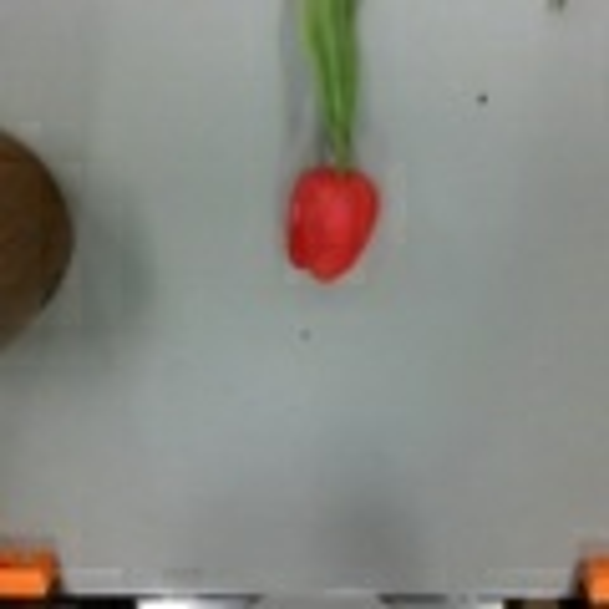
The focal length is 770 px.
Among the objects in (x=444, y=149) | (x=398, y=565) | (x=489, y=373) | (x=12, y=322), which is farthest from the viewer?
(x=398, y=565)

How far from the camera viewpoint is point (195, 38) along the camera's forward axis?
294 millimetres

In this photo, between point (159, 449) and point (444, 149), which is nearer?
point (444, 149)

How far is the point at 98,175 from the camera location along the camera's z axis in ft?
1.03

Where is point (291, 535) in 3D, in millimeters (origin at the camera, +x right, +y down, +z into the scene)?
(-18, 102, 380)

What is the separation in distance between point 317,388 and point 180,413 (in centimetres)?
6.5

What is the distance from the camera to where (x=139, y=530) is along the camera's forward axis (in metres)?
0.38

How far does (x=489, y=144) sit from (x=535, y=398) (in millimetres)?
116

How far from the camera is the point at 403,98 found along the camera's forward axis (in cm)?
30.0

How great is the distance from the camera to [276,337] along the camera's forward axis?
1.114 ft

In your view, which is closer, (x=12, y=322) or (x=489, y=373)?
(x=12, y=322)

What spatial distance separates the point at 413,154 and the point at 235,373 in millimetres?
124

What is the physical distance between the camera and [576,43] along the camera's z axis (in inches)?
11.46

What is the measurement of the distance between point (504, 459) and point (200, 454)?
0.469 ft

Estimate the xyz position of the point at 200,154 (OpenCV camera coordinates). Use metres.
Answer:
(-0.052, -0.070, 0.310)

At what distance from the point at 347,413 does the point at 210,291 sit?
8.4 centimetres

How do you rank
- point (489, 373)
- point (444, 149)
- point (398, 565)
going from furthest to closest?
point (398, 565), point (489, 373), point (444, 149)

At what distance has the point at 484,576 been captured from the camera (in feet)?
1.27

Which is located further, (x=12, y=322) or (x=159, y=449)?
(x=159, y=449)

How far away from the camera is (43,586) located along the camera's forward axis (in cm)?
37.5

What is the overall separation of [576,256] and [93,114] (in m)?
0.20

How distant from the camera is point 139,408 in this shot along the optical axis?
0.35 metres

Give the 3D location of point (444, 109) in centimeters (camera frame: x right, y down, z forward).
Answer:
(4.5, -8.6, 30.1)
